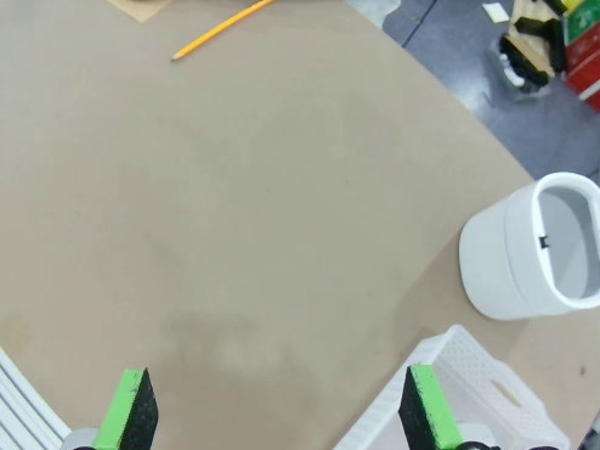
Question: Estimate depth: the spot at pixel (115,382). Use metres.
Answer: 0.381

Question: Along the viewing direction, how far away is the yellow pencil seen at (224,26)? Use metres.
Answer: 0.502

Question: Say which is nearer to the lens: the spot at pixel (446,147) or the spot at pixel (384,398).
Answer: spot at pixel (384,398)

